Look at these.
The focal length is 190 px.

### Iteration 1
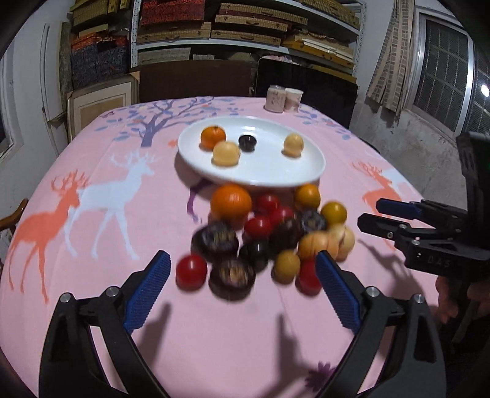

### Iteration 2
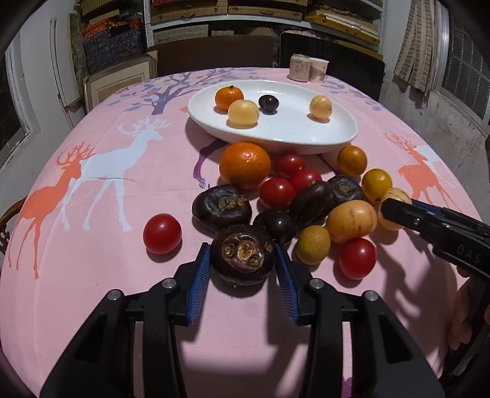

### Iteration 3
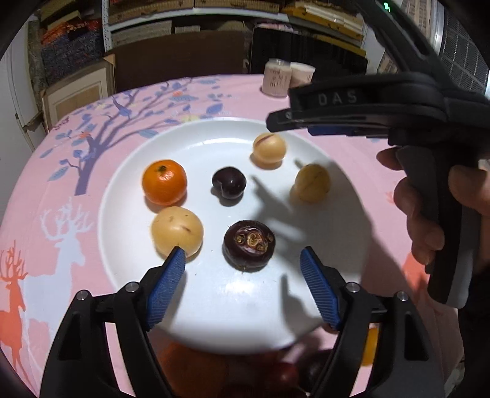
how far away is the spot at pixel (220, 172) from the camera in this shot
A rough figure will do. 18 centimeters
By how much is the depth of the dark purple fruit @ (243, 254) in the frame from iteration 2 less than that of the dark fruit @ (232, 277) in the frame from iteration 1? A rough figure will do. 5 centimeters
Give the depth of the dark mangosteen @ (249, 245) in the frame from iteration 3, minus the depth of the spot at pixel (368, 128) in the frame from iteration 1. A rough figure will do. -126 centimeters
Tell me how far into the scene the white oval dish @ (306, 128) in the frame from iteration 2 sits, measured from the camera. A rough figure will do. 25 centimeters
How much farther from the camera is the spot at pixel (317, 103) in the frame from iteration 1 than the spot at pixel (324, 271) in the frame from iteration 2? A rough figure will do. 122 centimeters
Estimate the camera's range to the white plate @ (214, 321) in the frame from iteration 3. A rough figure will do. 11 centimeters
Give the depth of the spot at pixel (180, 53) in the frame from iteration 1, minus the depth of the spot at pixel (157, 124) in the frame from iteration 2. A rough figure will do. 73 centimeters
